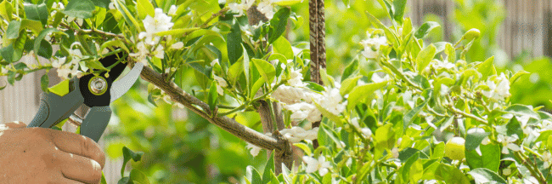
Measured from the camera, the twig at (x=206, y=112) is 33.3 in away.
